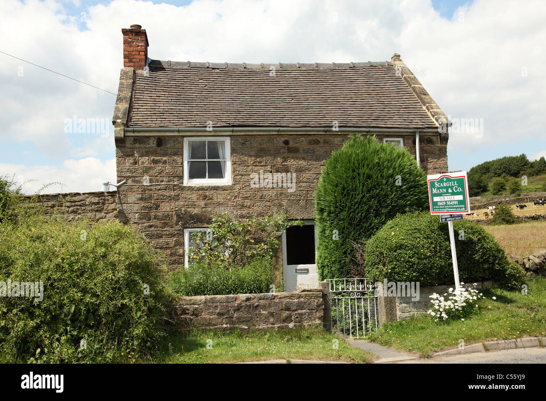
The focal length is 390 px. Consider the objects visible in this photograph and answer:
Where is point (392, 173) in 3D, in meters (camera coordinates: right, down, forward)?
(2.91, -0.67, 9.46)

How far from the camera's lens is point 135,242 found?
6.64 m

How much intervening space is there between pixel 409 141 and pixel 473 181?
53820mm

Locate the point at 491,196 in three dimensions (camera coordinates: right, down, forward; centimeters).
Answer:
(2482, -50, 4419)

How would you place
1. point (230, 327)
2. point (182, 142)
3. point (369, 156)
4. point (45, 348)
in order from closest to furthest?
point (45, 348) < point (230, 327) < point (369, 156) < point (182, 142)

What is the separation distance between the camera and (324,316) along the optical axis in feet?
25.9

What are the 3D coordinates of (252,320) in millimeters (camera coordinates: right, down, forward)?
(-398, 2305, 7457)

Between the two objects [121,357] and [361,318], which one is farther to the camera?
[361,318]

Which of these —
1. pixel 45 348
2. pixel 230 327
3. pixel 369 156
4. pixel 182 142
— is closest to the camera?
pixel 45 348

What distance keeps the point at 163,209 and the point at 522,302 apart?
9016 millimetres

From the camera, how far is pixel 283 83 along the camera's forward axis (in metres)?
13.9

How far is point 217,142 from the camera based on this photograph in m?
11.6

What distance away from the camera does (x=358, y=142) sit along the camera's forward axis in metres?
10.0

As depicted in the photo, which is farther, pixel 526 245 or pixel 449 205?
pixel 526 245

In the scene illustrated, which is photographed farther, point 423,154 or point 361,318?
point 423,154

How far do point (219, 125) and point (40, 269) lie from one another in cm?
672

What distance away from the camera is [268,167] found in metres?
11.6

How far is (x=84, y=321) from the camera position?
5883 millimetres

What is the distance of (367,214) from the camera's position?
31.3 ft

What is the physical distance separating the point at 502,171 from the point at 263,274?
206ft

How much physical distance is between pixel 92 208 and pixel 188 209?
2.64 meters

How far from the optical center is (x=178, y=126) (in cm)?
1123

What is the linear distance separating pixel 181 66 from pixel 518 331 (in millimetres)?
12682
